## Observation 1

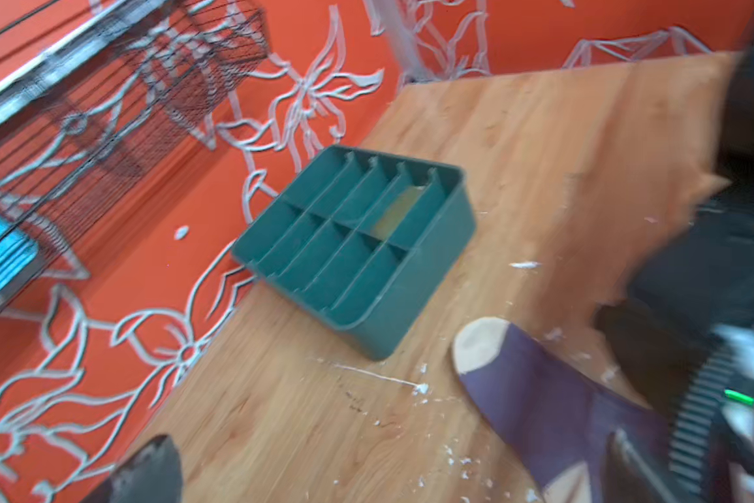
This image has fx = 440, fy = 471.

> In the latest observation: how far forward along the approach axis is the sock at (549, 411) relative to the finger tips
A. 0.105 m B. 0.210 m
B
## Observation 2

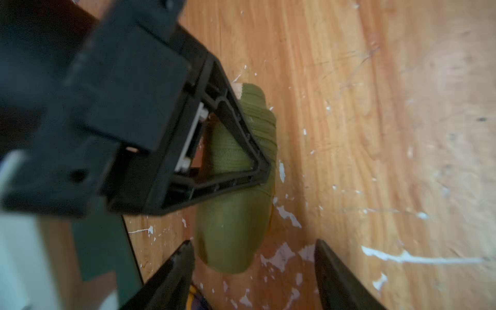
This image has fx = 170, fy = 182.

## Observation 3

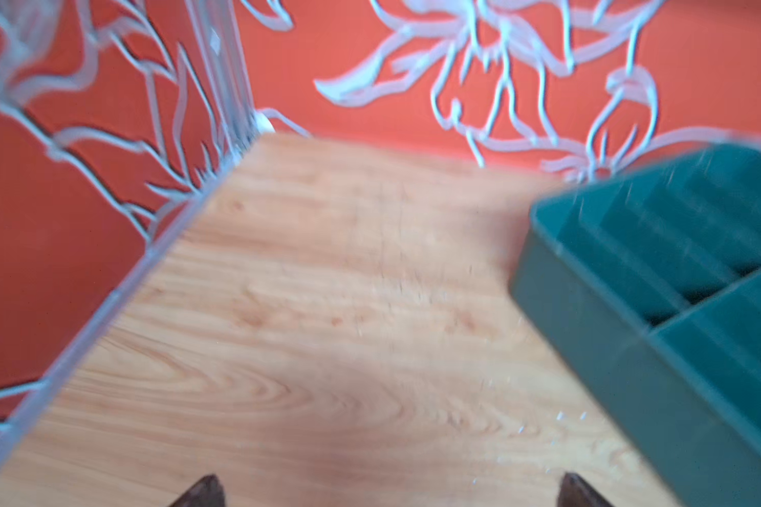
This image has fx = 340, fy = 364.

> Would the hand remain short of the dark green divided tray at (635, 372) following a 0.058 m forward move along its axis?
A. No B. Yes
B
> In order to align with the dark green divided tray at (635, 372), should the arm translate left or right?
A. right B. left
A
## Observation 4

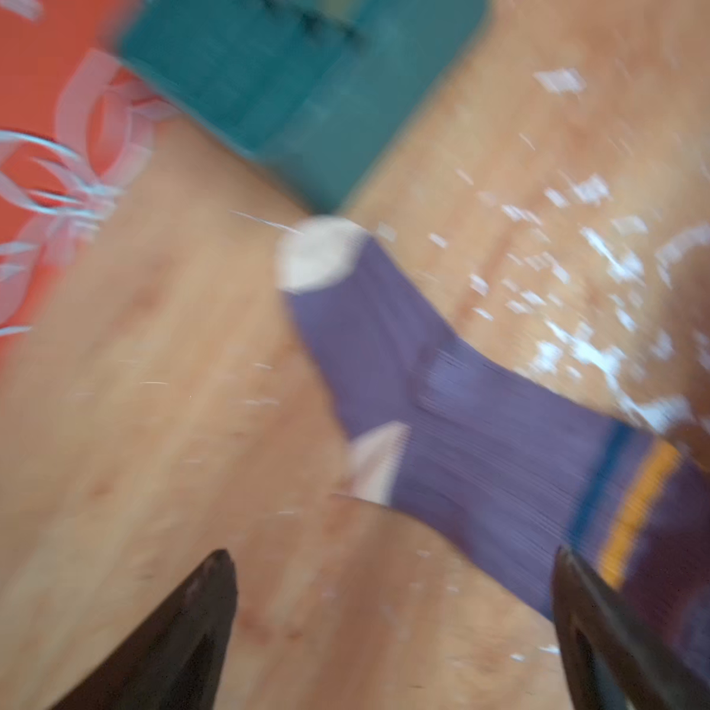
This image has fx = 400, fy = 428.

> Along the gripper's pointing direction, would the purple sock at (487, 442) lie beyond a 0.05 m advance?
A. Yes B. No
A
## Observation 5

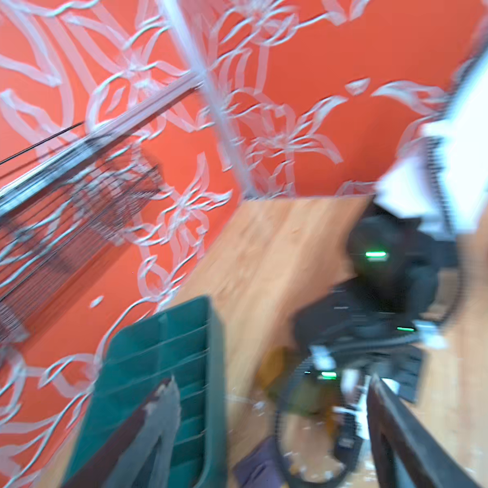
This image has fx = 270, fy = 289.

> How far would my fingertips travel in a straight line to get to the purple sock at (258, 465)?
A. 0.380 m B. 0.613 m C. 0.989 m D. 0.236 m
A
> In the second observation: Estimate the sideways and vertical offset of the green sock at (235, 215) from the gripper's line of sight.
left 0.008 m, up 0.007 m
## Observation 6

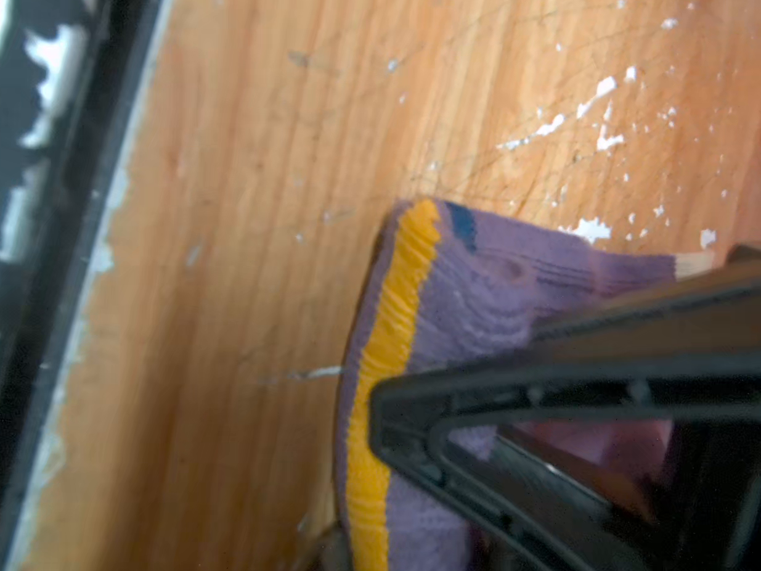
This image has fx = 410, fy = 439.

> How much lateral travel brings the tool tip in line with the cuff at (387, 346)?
left 0.005 m
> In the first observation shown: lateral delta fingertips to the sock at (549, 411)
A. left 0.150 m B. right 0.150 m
B
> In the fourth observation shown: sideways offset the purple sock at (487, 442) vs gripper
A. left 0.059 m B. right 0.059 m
B
